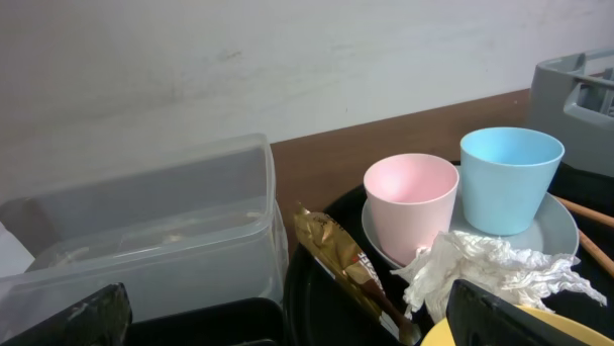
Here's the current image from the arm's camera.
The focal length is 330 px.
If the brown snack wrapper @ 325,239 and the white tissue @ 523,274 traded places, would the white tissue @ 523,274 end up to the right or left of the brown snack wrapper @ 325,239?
left
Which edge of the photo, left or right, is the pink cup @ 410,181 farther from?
left
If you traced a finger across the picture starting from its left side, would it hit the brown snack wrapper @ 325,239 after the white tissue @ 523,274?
no
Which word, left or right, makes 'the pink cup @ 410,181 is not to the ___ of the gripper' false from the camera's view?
right
